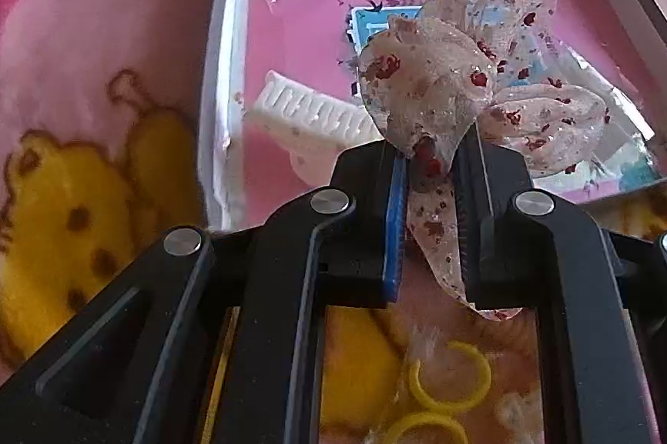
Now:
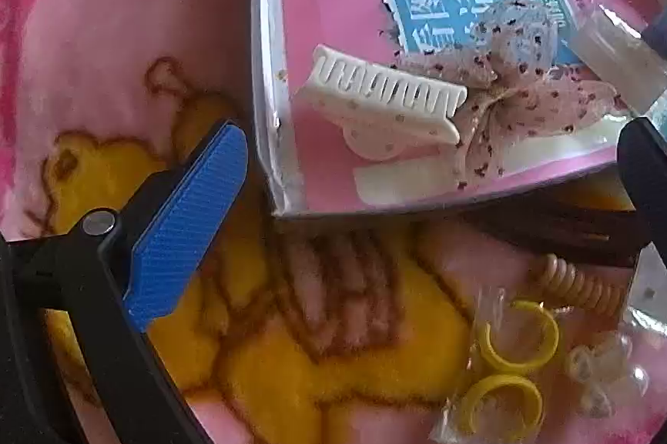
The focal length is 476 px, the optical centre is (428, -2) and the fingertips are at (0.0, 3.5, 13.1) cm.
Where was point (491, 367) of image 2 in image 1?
[418, 404]
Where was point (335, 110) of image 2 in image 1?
[281, 135]
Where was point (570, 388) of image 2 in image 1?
[499, 433]
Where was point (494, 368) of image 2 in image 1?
[420, 404]
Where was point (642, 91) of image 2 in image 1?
[604, 138]
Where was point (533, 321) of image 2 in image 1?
[465, 362]
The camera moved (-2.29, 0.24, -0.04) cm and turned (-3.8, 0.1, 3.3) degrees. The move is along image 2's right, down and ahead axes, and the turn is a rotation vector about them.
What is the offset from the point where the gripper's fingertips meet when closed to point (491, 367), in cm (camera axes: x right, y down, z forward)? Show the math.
In image 1: (418, 404)
Lens distortion: too large to triangulate
Estimated depth ≈ 16.2 cm
Right of the camera ≈ 2.8 cm
Down from the camera ≈ 16.3 cm
From the fingertips = (right, down, depth) - fingertips = (2.8, 16.3, 16.2) - (0.0, 3.5, 13.1) = (2.8, 12.8, 3.1) cm
If I closed now, would that point be between the fingertips? no
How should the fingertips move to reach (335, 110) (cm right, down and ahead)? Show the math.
In image 1: (281, 135)
Lens distortion: too large to triangulate
Estimated depth ≈ 20.6 cm
Right of the camera ≈ -4.2 cm
Down from the camera ≈ 5.0 cm
From the fingertips = (right, down, depth) - fingertips = (-4.2, 5.0, 20.6) - (0.0, 3.5, 13.1) = (-4.2, 1.5, 7.5) cm
If I closed now, would that point be between the fingertips? no
